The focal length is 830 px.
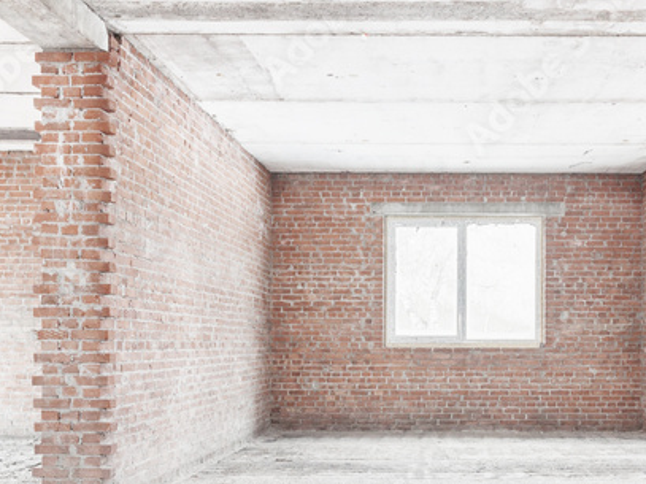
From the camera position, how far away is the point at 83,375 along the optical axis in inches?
218

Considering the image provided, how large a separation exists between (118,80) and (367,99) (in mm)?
2166

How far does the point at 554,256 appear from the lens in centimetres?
979

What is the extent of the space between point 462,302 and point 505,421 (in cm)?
154

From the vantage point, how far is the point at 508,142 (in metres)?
8.46

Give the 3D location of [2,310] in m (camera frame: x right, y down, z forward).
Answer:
(-3.49, 0.80, 9.88)

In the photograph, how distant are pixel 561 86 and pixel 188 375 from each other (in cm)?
388

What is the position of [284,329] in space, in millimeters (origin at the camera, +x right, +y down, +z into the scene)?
(-424, 1074, 10225)

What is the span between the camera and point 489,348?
386 inches

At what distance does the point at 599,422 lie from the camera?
31.2ft

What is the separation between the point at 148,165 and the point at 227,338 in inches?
103

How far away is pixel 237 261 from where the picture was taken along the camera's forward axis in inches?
350

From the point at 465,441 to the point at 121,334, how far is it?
430cm

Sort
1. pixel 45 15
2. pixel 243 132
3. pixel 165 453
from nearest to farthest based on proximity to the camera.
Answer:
pixel 45 15 → pixel 165 453 → pixel 243 132

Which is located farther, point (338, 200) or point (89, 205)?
point (338, 200)

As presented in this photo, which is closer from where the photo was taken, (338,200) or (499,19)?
(499,19)

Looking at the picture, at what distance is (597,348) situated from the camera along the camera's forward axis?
9.64 m

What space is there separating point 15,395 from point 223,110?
429 cm

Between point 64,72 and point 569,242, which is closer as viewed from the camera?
point 64,72

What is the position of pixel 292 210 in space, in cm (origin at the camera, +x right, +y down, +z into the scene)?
(-32, -36, 1036)

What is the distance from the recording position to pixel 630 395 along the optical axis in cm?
948

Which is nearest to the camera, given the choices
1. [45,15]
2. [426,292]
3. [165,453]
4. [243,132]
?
[45,15]

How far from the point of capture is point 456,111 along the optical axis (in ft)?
24.6
